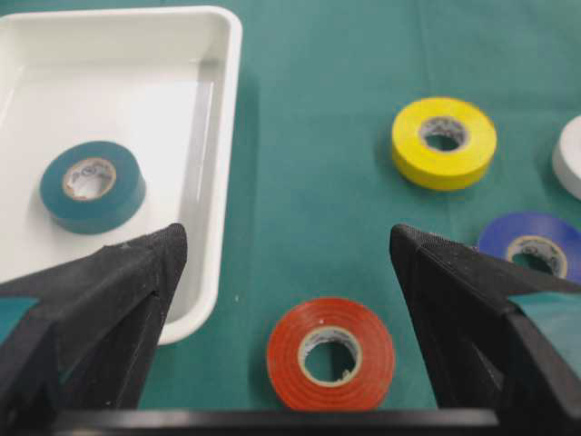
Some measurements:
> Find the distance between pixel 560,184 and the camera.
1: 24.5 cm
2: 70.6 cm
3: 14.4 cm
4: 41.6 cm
4: 41.6 cm
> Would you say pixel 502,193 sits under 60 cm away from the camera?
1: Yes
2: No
1: Yes
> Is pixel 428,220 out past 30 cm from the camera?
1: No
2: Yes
2: Yes
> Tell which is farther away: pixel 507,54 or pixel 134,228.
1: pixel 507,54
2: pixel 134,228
1: pixel 507,54
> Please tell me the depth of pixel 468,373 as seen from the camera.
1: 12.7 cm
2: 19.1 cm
1: 12.7 cm
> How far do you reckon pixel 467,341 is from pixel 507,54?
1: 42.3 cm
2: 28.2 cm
1: 42.3 cm
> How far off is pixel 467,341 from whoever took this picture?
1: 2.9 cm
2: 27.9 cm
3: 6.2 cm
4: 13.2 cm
4: 13.2 cm
